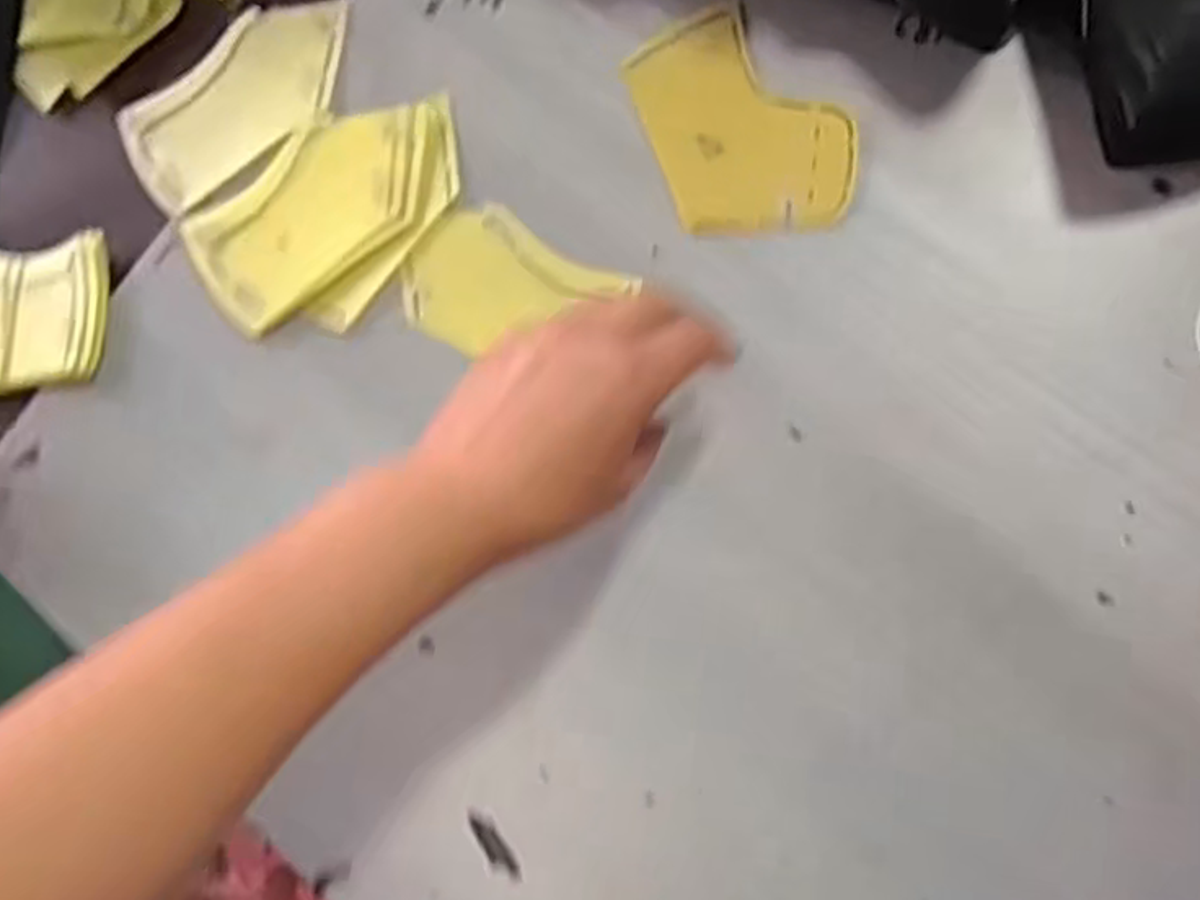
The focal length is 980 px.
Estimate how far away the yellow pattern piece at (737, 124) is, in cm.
50.0
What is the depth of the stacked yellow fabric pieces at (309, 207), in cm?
52.6
